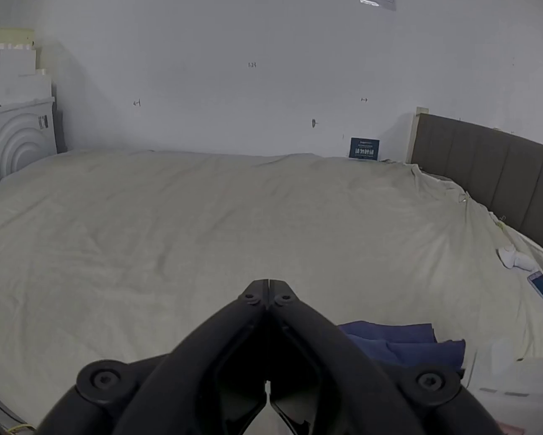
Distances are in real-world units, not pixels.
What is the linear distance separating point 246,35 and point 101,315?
123.3cm

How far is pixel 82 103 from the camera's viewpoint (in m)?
1.022

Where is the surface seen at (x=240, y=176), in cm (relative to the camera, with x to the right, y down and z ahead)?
(-11.2, -14.6, 84.1)

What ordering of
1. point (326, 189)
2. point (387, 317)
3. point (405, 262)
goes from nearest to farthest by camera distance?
1. point (387, 317)
2. point (405, 262)
3. point (326, 189)

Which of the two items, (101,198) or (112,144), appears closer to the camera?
(101,198)

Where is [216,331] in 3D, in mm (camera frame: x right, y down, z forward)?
(-19, 40, 75)

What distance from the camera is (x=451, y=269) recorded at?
42.4cm

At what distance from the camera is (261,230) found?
54.4 cm

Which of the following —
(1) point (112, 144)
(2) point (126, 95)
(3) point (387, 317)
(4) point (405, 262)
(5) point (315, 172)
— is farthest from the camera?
(1) point (112, 144)

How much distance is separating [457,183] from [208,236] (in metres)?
0.969

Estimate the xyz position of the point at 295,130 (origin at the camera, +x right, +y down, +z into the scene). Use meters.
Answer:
(0.128, -0.447, 1.172)

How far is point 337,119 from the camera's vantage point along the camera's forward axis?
1.148m

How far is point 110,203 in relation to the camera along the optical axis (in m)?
0.572

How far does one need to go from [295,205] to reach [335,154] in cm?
71.1

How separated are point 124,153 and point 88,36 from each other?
31.85 inches

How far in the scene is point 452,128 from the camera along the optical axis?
79.2cm

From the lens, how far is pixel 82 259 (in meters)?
0.375

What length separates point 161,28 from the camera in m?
0.870

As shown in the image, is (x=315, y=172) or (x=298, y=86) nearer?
(x=315, y=172)

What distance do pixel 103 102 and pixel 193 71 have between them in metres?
0.594

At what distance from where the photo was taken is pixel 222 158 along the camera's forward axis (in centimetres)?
103.8

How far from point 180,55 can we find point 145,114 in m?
0.378

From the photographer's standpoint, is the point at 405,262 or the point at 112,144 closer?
the point at 405,262
